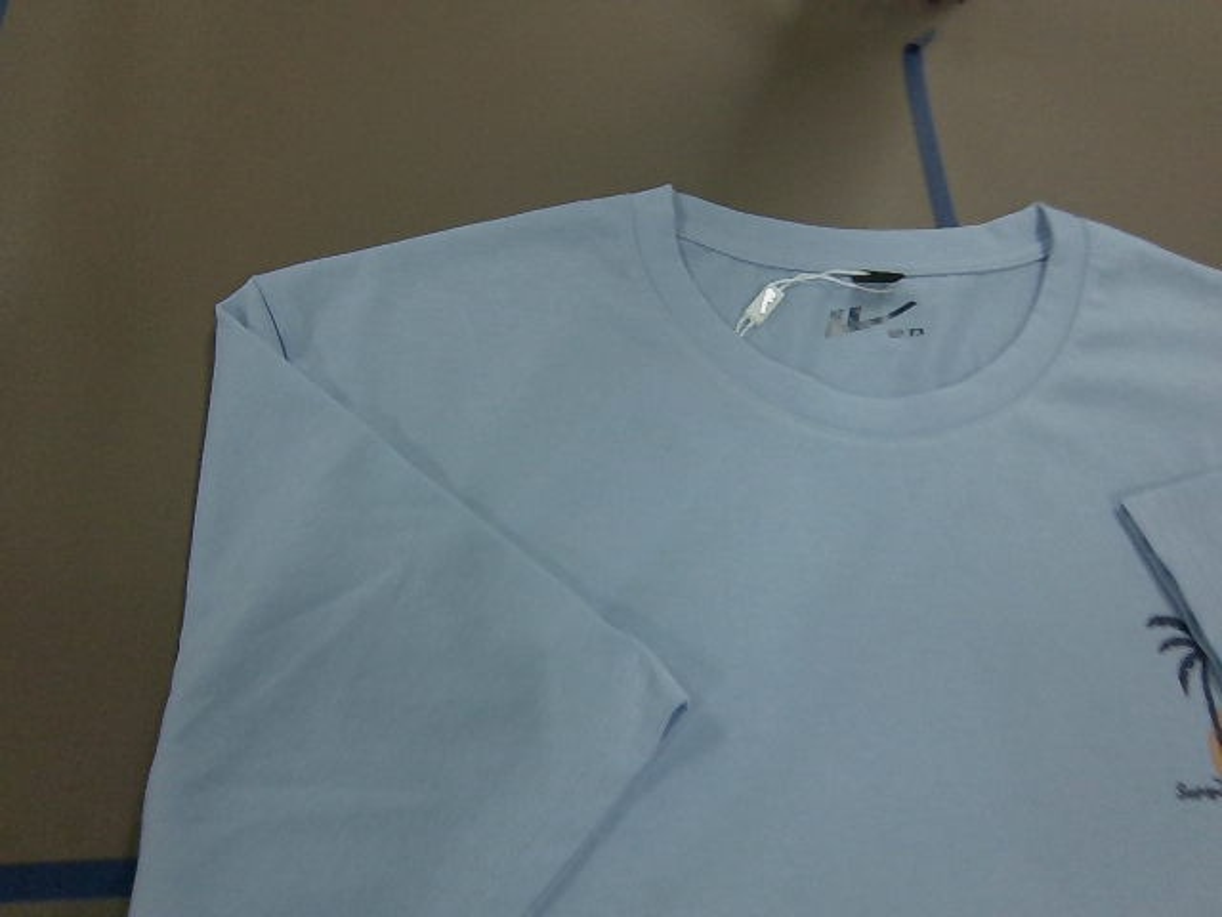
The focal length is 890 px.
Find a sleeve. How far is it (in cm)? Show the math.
Pixel: (405, 721)
Endpoints: (185, 596), (665, 667)
Span in the image = √((665 − 185)² + (667 − 596)²) = 485 px
Actual span ≈ 15.1 cm
Depth = focal length × actual span ÷ span in the image = 890 × 15.1 ÷ 485 = 27.7 cm
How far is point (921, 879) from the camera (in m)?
0.266
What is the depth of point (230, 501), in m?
0.288
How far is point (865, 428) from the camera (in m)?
0.330
